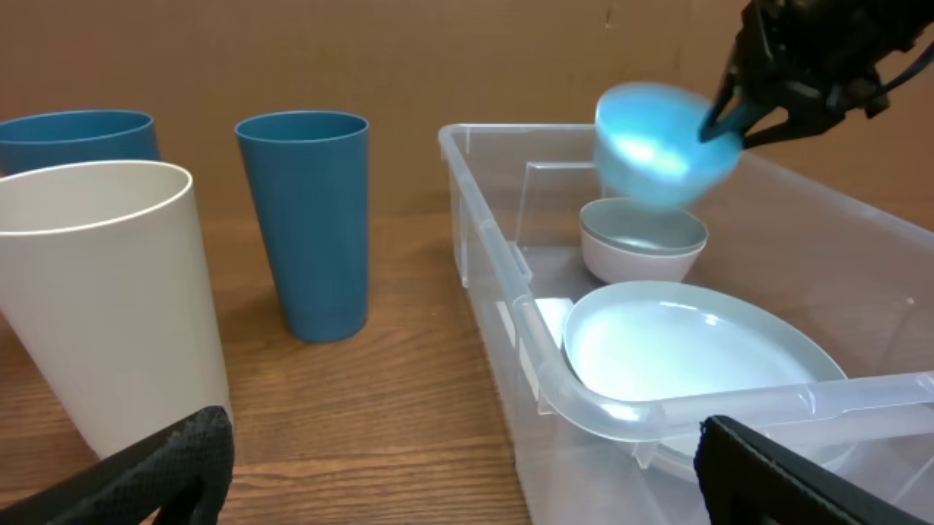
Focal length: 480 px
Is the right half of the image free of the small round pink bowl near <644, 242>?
no

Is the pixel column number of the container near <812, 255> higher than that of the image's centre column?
yes

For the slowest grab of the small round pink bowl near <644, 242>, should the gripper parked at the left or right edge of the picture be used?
left

